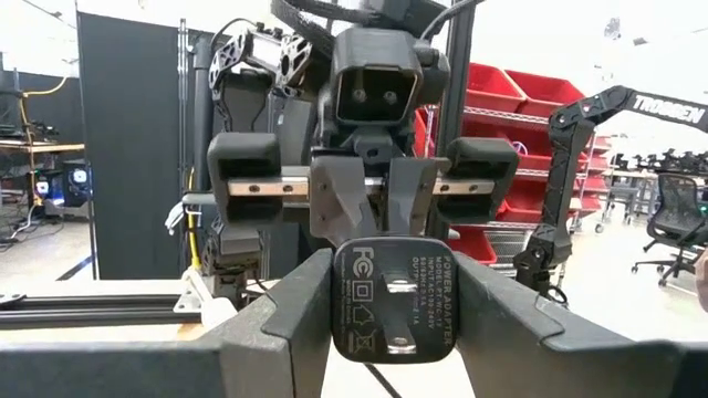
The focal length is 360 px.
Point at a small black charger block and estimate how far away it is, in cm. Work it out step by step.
Location: (394, 271)
Endpoints: (394, 237), (394, 363)
Apparent size = 363 - 237 = 126 px
Actual size ≈ 3.1 cm
Distance = focal length * actual size / apparent size = 360 * 3.1 / 126 = 8.9 cm
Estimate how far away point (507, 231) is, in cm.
259.6
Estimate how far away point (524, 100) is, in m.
2.201
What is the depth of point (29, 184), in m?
3.554
